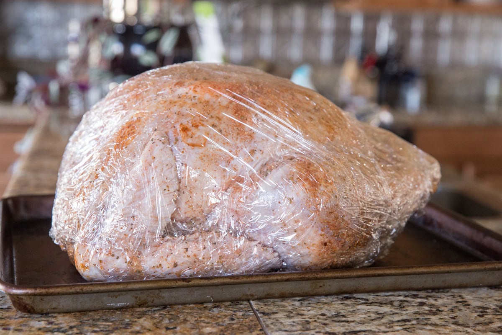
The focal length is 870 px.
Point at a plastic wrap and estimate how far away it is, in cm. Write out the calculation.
Position in the image: (231, 179)
Edge pixels: (59, 179), (439, 176)
Size in the image = √((439 - 59)² + (179 - 176)²) = 380 px
True size ≈ 37.0 cm
Distance from the camera = focal length · true size / size in the image = 870 · 37.0 / 380 = 84.7 cm
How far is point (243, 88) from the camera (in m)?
0.891
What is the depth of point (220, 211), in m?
0.846
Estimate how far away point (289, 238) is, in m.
0.845
